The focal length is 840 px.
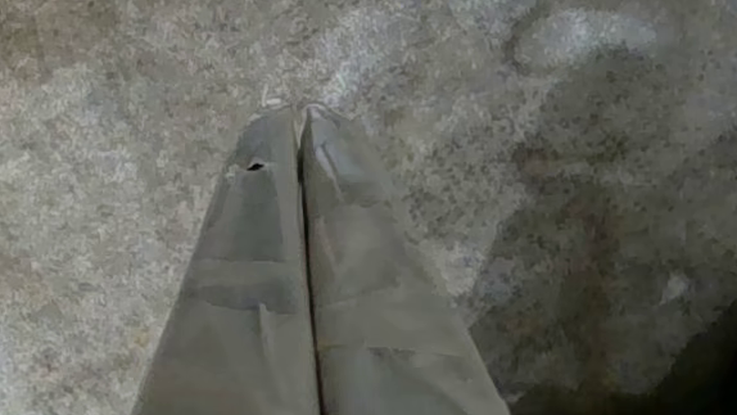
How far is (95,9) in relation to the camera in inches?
17.26

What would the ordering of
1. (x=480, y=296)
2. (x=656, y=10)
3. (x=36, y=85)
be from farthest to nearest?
(x=480, y=296) → (x=656, y=10) → (x=36, y=85)

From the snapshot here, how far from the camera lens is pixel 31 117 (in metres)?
0.451

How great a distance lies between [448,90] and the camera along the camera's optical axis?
47.9cm

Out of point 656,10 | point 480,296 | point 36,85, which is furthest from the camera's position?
point 480,296

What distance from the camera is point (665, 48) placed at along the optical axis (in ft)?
1.602

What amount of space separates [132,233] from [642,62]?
0.996 feet

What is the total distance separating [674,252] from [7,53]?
0.404m

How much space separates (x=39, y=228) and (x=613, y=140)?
13.22 inches

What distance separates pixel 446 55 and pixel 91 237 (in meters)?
0.230

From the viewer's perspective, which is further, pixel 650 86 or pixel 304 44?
pixel 650 86

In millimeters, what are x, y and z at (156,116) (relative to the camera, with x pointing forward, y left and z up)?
(460, 122, 52)

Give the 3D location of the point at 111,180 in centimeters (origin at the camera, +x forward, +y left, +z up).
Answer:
(46.8, 15.1, 1.6)

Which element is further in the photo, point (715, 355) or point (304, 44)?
point (715, 355)

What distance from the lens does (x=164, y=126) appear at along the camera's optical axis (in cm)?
46.3

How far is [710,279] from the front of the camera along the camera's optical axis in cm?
53.5

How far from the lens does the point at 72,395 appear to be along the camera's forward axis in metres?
0.505

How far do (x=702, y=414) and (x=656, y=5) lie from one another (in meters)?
0.255

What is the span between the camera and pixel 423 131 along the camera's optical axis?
0.485m

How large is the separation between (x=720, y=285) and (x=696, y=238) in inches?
1.37

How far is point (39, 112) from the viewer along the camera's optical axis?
45.1 centimetres

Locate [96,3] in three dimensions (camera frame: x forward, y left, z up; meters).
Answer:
(0.438, 0.150, 0.113)
